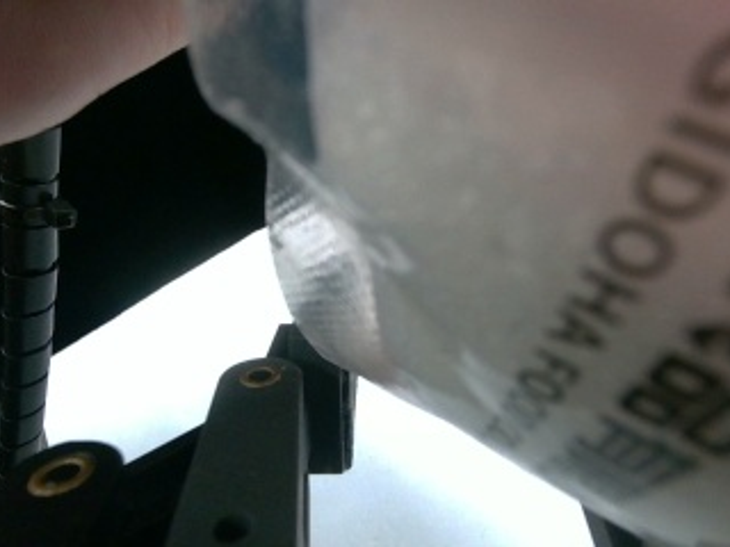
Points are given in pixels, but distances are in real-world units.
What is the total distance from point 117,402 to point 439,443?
19.4 cm

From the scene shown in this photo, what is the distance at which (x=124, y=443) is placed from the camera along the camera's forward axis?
0.276 meters

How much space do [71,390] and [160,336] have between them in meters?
0.061

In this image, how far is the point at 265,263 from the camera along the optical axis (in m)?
0.359

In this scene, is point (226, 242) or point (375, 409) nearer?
point (375, 409)

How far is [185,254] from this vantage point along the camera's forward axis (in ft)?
1.282

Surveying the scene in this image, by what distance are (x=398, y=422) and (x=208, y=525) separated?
7.36 inches

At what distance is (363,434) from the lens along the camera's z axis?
0.237 meters

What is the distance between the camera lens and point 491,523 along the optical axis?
19.3cm

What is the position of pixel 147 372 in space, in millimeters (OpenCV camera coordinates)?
(-134, 61, 309)

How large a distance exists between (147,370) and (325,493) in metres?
0.151

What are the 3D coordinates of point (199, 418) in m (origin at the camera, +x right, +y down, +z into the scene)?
(-0.089, 0.079, 0.272)

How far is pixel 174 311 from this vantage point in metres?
0.343

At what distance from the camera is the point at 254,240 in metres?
0.383

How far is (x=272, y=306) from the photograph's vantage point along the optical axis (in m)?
0.321
